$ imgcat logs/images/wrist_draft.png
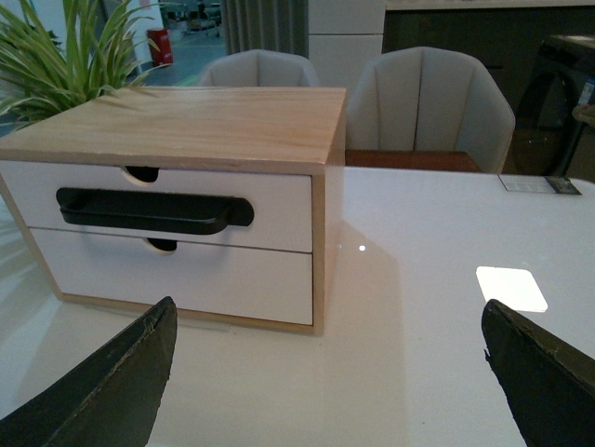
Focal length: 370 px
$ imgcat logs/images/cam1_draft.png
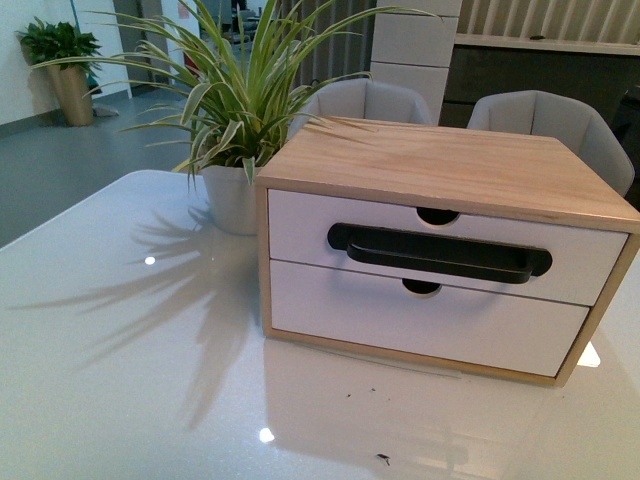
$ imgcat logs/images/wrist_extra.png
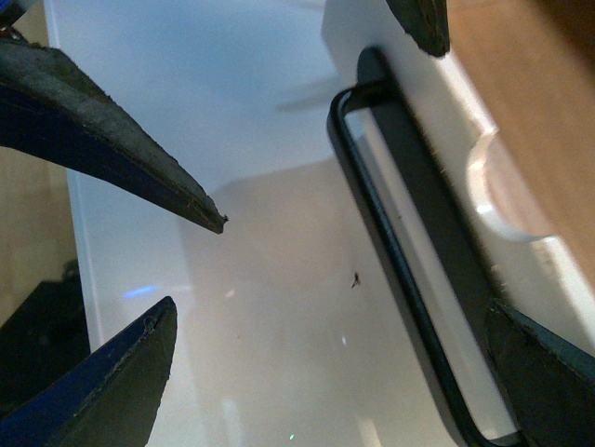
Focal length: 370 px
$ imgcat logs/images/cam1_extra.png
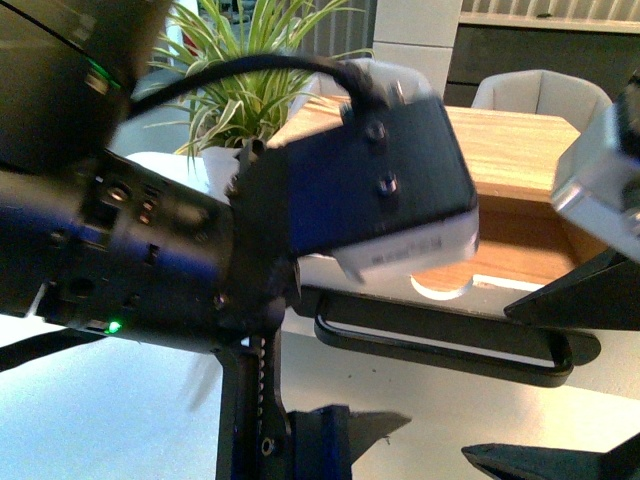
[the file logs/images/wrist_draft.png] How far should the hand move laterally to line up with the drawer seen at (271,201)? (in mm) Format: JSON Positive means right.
{"right_mm": -32}
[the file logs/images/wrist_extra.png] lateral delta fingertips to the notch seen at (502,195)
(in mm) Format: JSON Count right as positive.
{"right_mm": 106}
